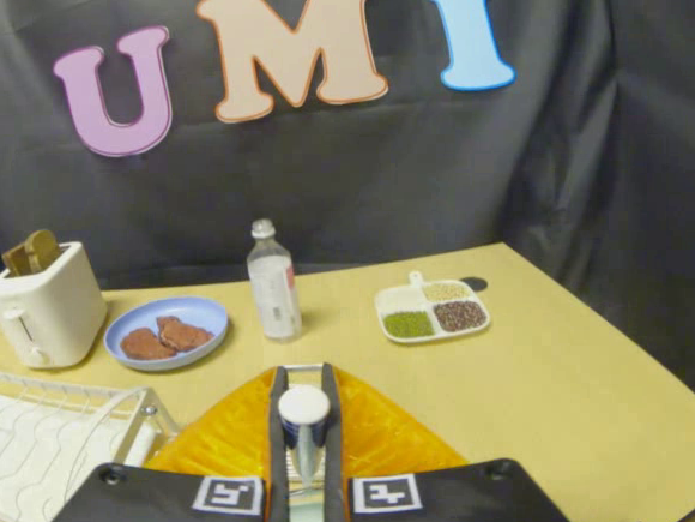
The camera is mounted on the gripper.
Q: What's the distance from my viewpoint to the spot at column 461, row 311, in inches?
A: I'd say 22.1 in.
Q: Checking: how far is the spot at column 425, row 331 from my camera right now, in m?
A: Depth: 0.534 m.
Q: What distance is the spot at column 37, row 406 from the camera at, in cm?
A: Estimated at 38.6 cm.
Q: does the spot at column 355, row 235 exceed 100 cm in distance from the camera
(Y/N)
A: N
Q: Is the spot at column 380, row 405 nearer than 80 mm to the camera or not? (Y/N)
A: N
